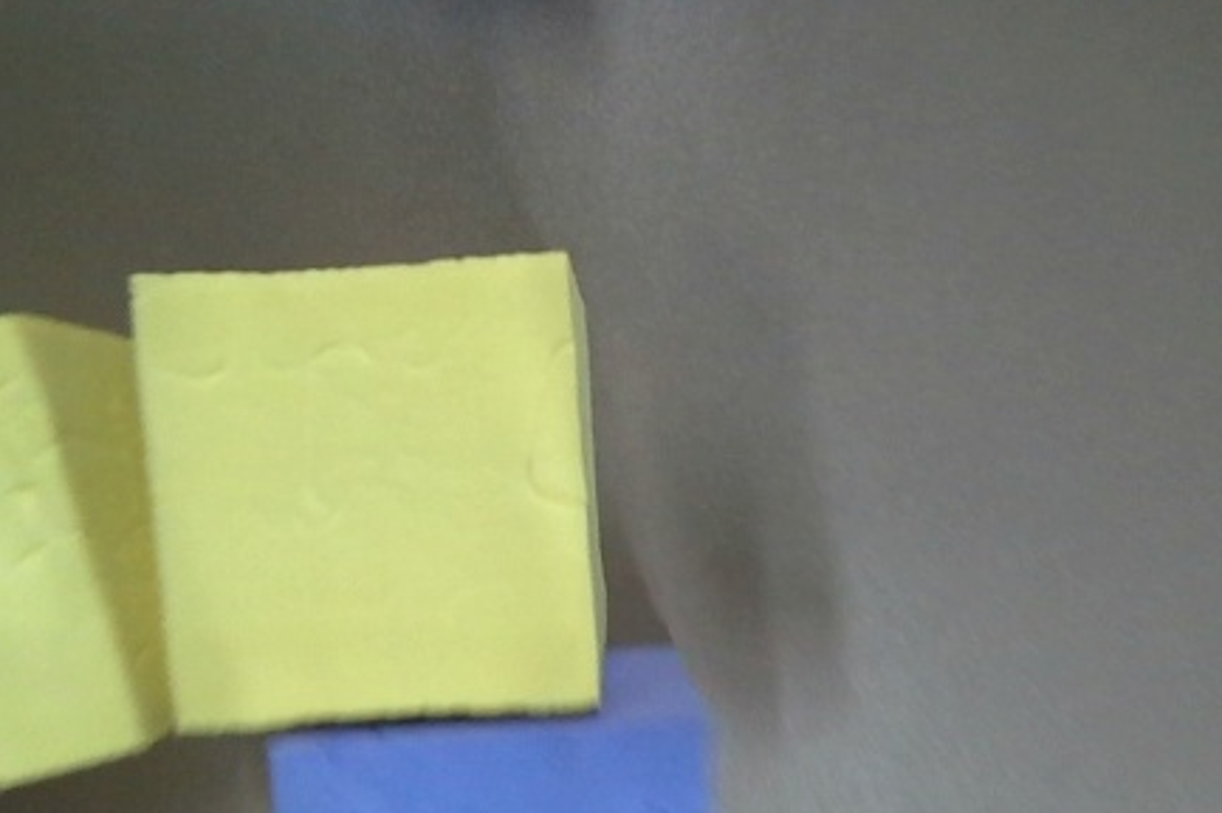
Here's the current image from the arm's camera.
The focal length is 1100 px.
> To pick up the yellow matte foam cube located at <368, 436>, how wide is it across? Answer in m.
0.060m
